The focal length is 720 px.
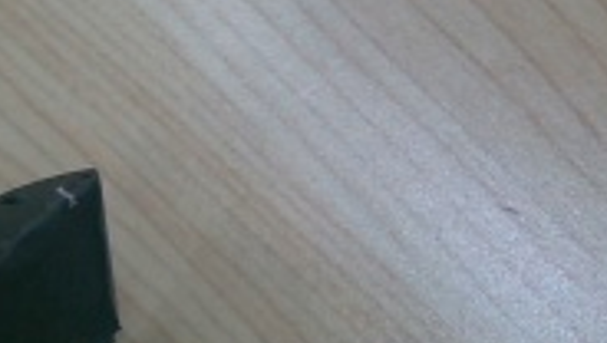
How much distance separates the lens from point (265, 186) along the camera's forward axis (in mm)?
114

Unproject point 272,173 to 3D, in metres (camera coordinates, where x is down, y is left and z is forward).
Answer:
(0.000, 0.005, 0.114)

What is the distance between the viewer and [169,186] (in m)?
0.115

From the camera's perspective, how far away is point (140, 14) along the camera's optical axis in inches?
5.02

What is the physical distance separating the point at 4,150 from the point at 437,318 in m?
0.073

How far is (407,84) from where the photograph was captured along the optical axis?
118 millimetres

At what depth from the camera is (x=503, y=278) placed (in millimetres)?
105

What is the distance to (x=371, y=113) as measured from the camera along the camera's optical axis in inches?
4.58

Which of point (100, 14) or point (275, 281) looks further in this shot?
point (100, 14)

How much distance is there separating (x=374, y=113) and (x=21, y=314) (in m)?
0.062

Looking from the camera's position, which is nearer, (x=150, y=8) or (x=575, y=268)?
(x=575, y=268)

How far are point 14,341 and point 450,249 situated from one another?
61 millimetres

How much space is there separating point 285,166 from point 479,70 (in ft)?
0.118

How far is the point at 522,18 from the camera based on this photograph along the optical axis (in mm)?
120

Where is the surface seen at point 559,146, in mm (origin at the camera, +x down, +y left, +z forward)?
(-4, -41, 111)

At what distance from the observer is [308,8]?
125mm

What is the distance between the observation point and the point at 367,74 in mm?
119

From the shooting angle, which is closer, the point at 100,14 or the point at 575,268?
the point at 575,268

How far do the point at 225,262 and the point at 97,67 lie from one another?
41 mm

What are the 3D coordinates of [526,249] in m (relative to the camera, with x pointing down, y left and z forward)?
(0.012, -0.034, 0.106)
